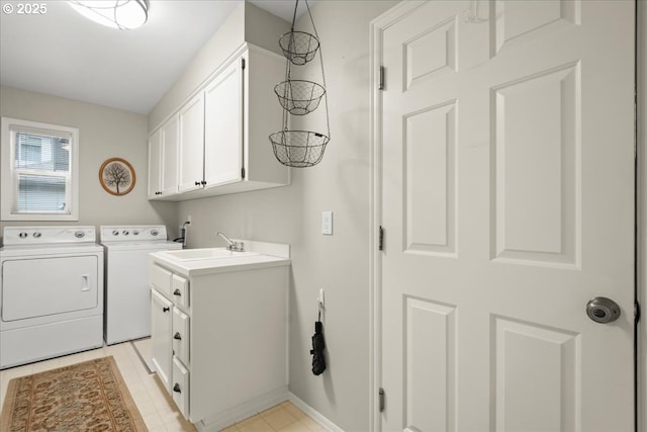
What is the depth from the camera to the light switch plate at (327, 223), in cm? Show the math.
Opposite edges: (327, 211), (327, 235)
Physical span across the line of sight ≈ 13.6 cm
Span in the image = 235 - 211 = 24 px
Focal length ≈ 300 px
Depth = focal length × physical span / span in the image = 300 × 13.6 / 24 = 170.0 cm
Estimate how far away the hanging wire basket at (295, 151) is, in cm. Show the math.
Opposite edges: (268, 137), (330, 139)
Physical span across the line of sight ≈ 37.7 cm
Span in the image = √((330 - 268)² + (139 - 137)²) = 62 px
Depth = focal length × physical span / span in the image = 300 × 37.7 / 62 = 182.4 cm
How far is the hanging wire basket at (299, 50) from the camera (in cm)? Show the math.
Opposite edges: (279, 45), (319, 45)
Physical span across the line of sight ≈ 25.8 cm
Span in the image = 319 - 279 = 40 px
Depth = focal length × physical span / span in the image = 300 × 25.8 / 40 = 193.5 cm
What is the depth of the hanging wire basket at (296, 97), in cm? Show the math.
Opposite edges: (274, 91), (326, 91)
Physical span across the line of sight ≈ 32.3 cm
Span in the image = 326 - 274 = 52 px
Depth = focal length × physical span / span in the image = 300 × 32.3 / 52 = 186.3 cm
